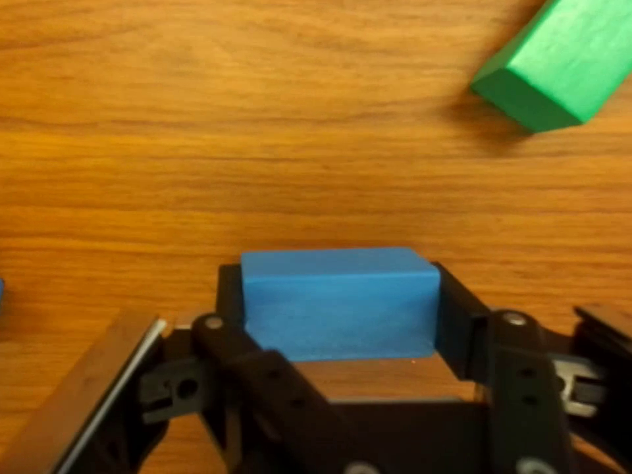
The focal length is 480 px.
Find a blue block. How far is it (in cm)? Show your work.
Pixel: (339, 303)
Opposite edges: (340, 250), (343, 359)
Span in pixels = √((343 - 340)² + (359 - 250)²) = 109 px
Actual span ≈ 3.6 cm
Distance from the camera = focal length · actual span / span in pixels = 480 · 3.6 / 109 = 15.9 cm
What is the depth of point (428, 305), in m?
0.15
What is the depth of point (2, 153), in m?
0.20
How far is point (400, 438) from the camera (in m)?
0.09
